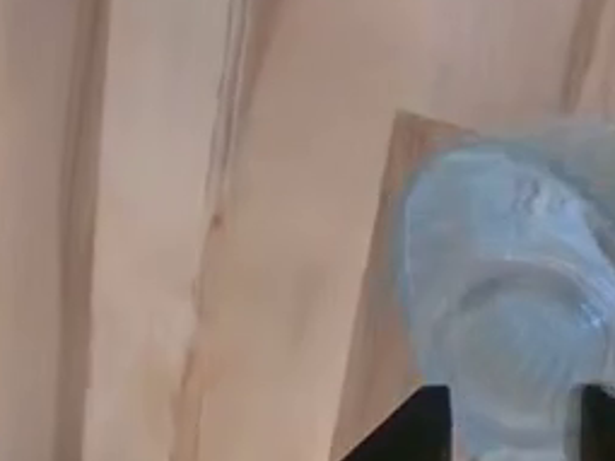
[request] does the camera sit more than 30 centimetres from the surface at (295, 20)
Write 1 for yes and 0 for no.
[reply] 0
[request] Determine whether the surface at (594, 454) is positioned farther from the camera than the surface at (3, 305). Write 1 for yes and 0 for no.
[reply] 0
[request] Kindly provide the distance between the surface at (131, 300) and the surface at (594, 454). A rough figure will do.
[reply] Around 19 centimetres.
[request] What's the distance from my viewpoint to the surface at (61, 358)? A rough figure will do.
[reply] Around 27 centimetres.
